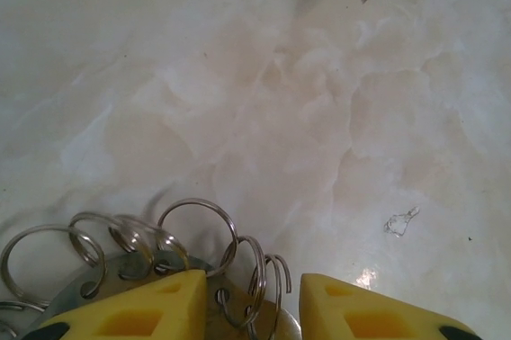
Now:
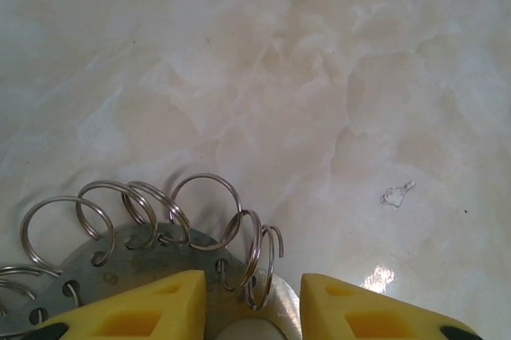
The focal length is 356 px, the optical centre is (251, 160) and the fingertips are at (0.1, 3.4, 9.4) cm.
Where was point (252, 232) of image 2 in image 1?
[254, 261]
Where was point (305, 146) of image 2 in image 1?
[307, 170]
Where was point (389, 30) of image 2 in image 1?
[394, 46]
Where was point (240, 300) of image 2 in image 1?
[242, 333]
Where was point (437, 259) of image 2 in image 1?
[441, 290]
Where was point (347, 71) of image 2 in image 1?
[351, 90]
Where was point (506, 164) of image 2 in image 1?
[509, 188]
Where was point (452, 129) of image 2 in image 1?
[456, 152]
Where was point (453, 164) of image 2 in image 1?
[458, 189]
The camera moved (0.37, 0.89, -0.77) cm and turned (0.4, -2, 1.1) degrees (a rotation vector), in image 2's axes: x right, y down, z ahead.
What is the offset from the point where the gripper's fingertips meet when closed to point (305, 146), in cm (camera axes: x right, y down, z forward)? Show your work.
In image 1: (307, 170)
Lens distortion: small
Without the rotation = (307, 170) rotated by (-0.4, 2, -1.1) degrees = (320, 171)
Shift in y = 171 - 146 = 25 px
Pixels from centre = 171 - 160 = 11 px
Depth = (focal length · move down - pixels from centre · move ahead) / shift = (356 · 0.89 - 11 · (-0.77)) / 25 = (316.84 - (-8.47)) / 25 = 325.31 / 25 = 13.0 cm
Right of the camera = (x - centre x) · depth / focal length = (305 - 251) · 13.0 / 356 = 2.0 cm
Down from the camera = (y - centre y) · depth / focal length = (146 - 160) · 13.0 / 356 = -0.5 cm
Offset = (right, down, depth) - fingertips = (2.0, -0.5, 13.0) - (0.1, 3.4, 9.4) = (1.9, -3.9, 3.6) cm
Is that point where the fingertips would close? no
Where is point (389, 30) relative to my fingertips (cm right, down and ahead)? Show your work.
In image 1: (394, 46)
Lens distortion: small
Without the rotation = (394, 46) rotated by (-0.4, 2, -1.1) degrees = (406, 44)
Shift in x = 406 - 389 = 17 px
Pixels from centre = 406 - 251 = 155 px
Depth = (focal length · move right - pixels from centre · move ahead) / shift = (356 · 0.37 - 155 · (-0.77)) / 17 = (131.72 - (-119.35)) / 17 = 251.07 / 17 = 14.8 cm
Right of the camera = (x - centre x) · depth / focal length = (389 - 251) · 14.8 / 356 = 5.7 cm
Down from the camera = (y - centre y) · depth / focal length = (30 - 160) · 14.8 / 356 = -5.4 cm
Offset = (right, down, depth) - fingertips = (5.7, -5.4, 14.8) - (0.1, 3.4, 9.4) = (5.6, -8.8, 5.4) cm
Is that point where the fingertips would close? no
